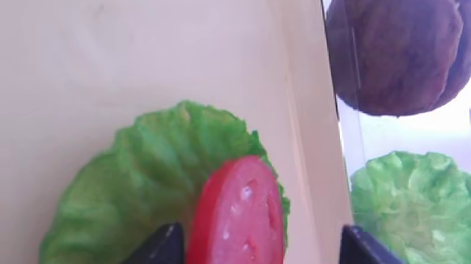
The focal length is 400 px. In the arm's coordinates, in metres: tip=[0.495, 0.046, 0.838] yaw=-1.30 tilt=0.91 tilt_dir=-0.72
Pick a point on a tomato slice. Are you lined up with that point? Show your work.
Tomato slice: pixel (235, 256)
Spot straight below the gripper: (235, 236)
Error right in the picture ≈ 0.001 m
Error up in the picture ≈ -0.007 m
Picture right, in the arm's axes = (cos(yaw), sin(yaw)) = (cos(-1.30), sin(-1.30)) = (0.267, -0.964)
Picture up, in the arm's axes = (-sin(yaw), cos(yaw)) = (0.964, 0.267)
Move = error right × picture right + error up × picture up = 0.001 × (0.267, -0.964) + (-0.007) × (0.964, 0.267) = (-0.006, -0.003) m
New position = tip + move = (0.495, 0.046) + (-0.006, -0.003) = (0.489, 0.043) m
Length of the move = √((-0.006)² + (-0.003)²) = 0.007 m
Lined up (within 0.02 m)? 0.007 < 0.02, so yes
